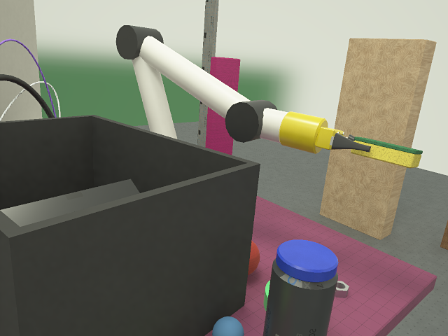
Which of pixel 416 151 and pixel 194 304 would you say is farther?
pixel 416 151

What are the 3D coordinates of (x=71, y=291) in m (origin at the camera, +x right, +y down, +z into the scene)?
(-0.125, 0.101, 0.293)

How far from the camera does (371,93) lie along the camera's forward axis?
7.609 feet

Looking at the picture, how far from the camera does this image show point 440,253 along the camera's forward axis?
230.7 centimetres

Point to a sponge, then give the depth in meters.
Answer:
(389, 152), 0.541 meters

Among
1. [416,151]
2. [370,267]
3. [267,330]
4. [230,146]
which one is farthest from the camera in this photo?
[230,146]

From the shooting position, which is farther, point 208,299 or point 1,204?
point 1,204

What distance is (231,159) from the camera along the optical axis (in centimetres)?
48.2

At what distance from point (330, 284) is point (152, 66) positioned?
61.9cm

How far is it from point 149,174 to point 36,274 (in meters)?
0.347

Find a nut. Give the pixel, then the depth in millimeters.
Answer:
(341, 290), 564 millimeters

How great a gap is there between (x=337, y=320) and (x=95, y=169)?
0.515 meters

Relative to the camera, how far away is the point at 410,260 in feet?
7.188

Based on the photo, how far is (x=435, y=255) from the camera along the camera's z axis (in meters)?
2.274

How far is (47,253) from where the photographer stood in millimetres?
268

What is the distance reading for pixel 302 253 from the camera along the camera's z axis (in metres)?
0.390

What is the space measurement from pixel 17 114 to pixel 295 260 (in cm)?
483.7

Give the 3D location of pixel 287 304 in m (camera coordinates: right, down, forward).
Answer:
(0.066, 0.143, 0.375)

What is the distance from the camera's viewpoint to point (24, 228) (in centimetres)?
25.8
